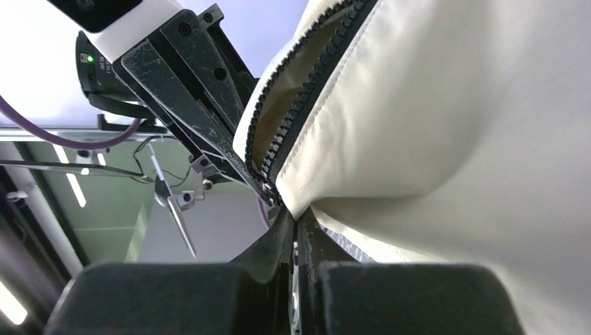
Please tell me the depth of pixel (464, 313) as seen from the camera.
3.0 centimetres.
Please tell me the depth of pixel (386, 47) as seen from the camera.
9.3 centimetres.
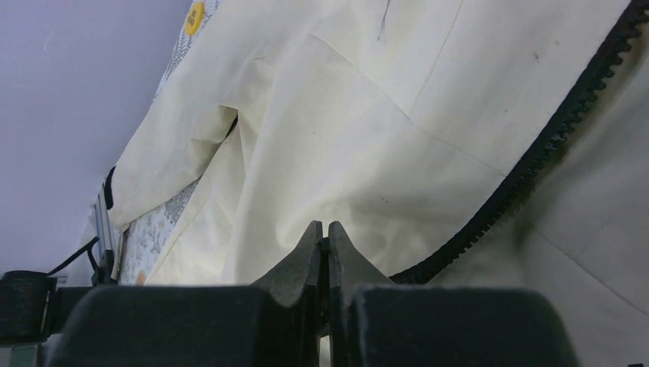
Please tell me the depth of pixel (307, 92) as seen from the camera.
19.5 centimetres.
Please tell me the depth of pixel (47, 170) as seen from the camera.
63.5 centimetres.
